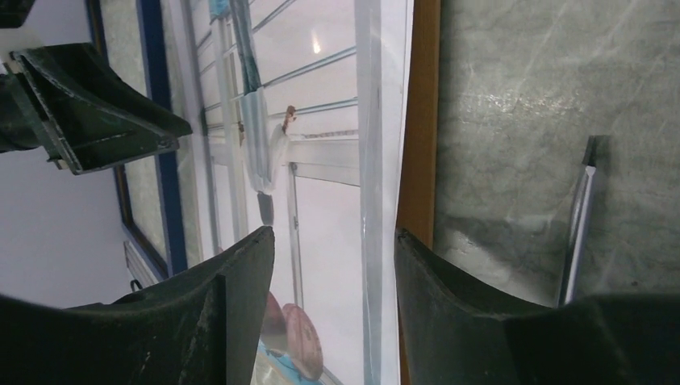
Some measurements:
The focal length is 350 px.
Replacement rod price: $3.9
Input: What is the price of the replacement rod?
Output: $3.9
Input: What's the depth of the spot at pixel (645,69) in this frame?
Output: approximately 9.7 cm
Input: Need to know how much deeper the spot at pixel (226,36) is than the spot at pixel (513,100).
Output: approximately 14.4 cm
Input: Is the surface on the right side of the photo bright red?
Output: No, that surface is a mottled grey.
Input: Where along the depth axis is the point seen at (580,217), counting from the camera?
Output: approximately 11.4 cm
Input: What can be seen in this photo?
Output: There are black gripper fingers, a slim metallic rod with a dark tip, a white board with clear strips or tape on it, a brown edge, a dark angular part at the left and a grey surface.
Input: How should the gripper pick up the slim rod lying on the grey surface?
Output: Close the fingers gently across the middle of its shaft, with the jaws on either side of it.
